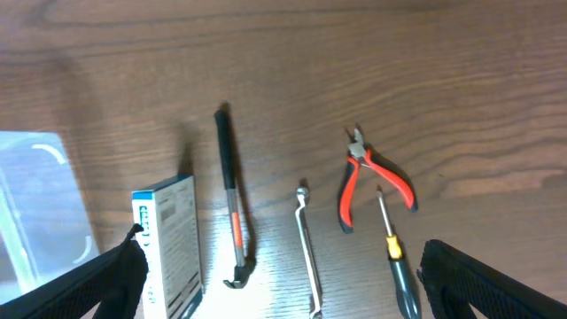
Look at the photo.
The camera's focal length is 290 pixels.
Drawing a vertical line through the thin metal wrench at pixel x=302, y=190, how many of the yellow-and-black screwdriver at pixel x=406, y=289 and the thin metal wrench at pixel x=302, y=190 lie strictly to its right in the picture: none or one?
one
Facing the same way as the lens, would the yellow-and-black screwdriver at pixel x=406, y=289 be off to your left or right?
right
